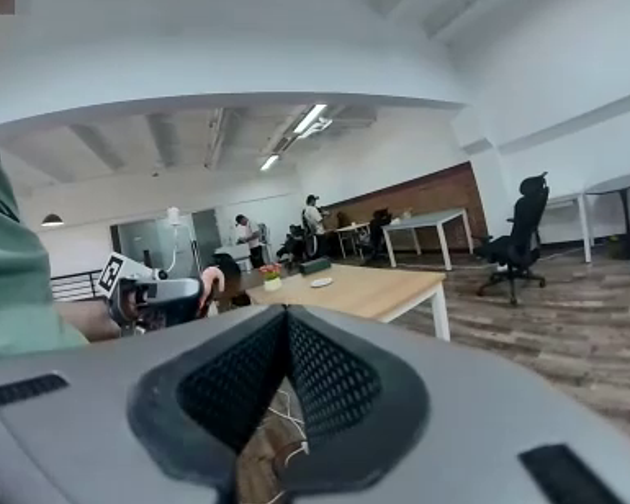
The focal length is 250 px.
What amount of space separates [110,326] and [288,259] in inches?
248.35

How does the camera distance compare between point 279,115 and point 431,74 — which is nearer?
point 431,74

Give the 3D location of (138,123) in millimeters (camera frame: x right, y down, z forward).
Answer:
(-3386, -2289, 3553)

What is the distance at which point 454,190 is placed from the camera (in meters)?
3.700

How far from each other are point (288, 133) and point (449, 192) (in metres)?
3.120

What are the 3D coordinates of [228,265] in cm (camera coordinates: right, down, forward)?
(-107.5, 20.2, 302.5)

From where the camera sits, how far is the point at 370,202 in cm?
550.2

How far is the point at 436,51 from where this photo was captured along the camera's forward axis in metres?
2.444

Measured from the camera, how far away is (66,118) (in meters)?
0.963

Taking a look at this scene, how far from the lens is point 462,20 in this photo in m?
2.036

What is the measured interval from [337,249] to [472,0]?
5.546 meters

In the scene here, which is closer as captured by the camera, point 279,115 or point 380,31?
point 380,31

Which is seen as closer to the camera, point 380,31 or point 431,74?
point 380,31

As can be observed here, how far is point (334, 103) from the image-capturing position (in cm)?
194.7

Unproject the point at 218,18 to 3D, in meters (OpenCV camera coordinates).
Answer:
(-0.738, -1.773, 1.268)

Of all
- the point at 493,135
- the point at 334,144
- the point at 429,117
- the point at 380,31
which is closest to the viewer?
the point at 380,31

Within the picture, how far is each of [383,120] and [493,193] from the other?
2.461 m

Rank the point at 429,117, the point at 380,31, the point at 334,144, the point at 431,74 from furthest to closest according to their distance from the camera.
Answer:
the point at 334,144, the point at 429,117, the point at 431,74, the point at 380,31

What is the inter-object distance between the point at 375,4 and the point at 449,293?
11.488ft

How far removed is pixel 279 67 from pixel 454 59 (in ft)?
9.500

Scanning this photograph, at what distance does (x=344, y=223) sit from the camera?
6.560 meters

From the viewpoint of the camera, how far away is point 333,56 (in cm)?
173.1

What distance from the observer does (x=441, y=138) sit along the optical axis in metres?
3.468
